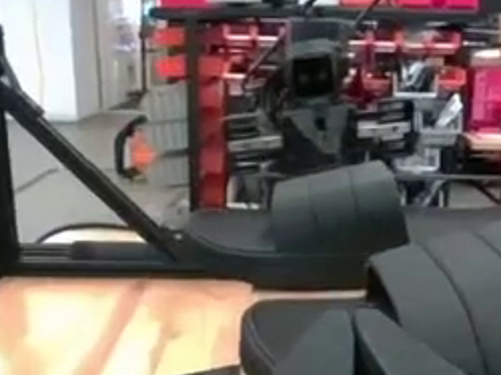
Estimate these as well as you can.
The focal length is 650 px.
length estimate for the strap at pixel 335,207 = 0.076 meters
